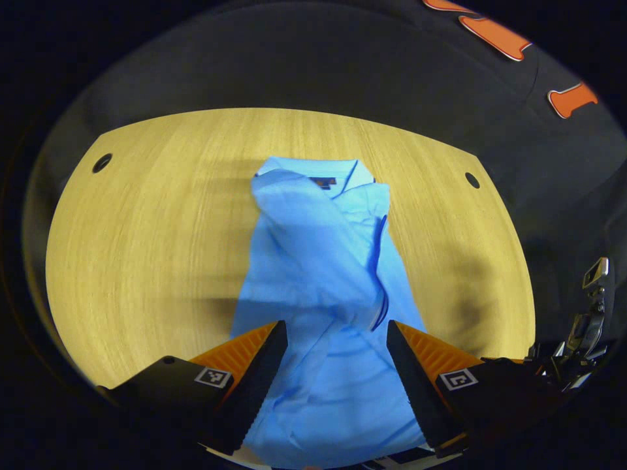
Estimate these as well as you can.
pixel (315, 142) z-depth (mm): 335
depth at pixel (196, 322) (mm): 187
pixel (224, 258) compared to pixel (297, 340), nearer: pixel (297, 340)
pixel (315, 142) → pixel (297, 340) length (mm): 338
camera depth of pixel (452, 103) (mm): 292
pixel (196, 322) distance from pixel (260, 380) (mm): 143
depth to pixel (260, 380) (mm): 86
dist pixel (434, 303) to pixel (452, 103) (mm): 462
